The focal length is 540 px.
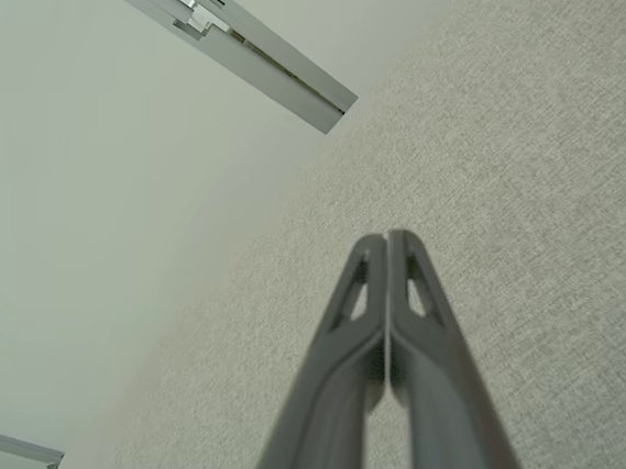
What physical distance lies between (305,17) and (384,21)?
103mm

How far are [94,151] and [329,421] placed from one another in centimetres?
80.5

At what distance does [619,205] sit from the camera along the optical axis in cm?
17.9

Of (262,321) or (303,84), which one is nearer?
(262,321)

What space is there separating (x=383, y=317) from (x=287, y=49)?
68.5 centimetres

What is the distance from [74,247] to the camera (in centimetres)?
90.0

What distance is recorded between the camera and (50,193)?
2.737 ft

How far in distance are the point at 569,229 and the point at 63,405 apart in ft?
3.828

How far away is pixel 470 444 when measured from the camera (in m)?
0.062

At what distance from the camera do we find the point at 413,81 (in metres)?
0.357

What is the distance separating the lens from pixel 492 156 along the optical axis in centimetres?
24.5

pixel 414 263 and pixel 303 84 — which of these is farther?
pixel 303 84

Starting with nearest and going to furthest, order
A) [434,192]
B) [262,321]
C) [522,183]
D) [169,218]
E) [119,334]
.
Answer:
[522,183], [434,192], [262,321], [169,218], [119,334]

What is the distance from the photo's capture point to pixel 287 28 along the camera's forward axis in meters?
0.696

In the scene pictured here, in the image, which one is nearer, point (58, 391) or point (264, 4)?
point (264, 4)

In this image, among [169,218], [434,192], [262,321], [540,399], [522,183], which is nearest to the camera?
[540,399]

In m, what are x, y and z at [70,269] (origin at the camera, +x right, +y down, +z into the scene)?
(-0.393, 0.056, 0.925)

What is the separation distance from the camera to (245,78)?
738 mm

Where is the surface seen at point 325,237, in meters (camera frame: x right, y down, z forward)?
(0.008, 0.002, 0.344)

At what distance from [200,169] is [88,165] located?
6.17 inches

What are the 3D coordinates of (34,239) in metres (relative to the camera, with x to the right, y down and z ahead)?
(-0.431, 0.008, 0.884)

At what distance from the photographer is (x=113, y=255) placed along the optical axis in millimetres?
913

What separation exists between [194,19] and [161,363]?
16.79 inches
